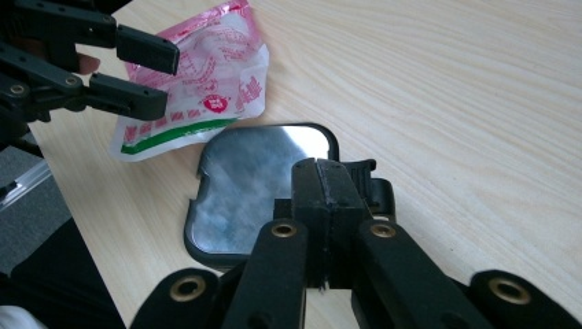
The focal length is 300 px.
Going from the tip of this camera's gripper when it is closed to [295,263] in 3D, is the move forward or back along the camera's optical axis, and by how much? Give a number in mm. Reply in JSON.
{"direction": "back", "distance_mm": 52}

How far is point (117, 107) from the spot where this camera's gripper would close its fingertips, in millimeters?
130

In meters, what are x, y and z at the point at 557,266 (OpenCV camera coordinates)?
(0.161, 0.062, 0.179)

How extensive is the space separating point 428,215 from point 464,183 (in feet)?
0.121

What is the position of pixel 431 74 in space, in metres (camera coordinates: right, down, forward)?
(0.126, -0.080, 0.265)

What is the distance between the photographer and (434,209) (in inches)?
8.23

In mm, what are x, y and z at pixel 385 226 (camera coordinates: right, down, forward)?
(23, 16, 74)

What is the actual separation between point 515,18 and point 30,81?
1.243 ft

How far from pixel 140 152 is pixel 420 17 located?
11.55 inches

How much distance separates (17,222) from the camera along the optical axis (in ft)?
3.419

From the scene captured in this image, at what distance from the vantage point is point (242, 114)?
0.247m

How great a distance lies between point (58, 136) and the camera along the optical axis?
0.324 metres

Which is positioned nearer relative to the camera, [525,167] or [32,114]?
[32,114]

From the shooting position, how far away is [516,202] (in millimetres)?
201

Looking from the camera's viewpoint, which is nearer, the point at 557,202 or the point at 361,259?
the point at 361,259

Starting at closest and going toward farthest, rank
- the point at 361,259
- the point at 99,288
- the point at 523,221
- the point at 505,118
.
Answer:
1. the point at 361,259
2. the point at 523,221
3. the point at 505,118
4. the point at 99,288

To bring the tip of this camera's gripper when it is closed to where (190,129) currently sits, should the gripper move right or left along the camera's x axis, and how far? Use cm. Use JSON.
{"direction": "left", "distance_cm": 8.3}

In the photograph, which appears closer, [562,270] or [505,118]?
[562,270]

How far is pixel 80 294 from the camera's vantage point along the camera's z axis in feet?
1.041

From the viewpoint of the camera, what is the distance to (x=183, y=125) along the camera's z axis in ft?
0.740

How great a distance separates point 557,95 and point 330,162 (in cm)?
23.0

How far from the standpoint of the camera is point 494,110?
0.775 ft

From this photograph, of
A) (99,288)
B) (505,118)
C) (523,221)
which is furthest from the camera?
(99,288)

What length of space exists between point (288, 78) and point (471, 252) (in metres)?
0.213

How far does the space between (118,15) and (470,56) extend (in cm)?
45.3

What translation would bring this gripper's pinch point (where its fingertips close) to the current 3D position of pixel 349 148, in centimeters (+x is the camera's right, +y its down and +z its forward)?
(3.9, -1.9, 13.3)

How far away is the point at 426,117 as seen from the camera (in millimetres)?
246
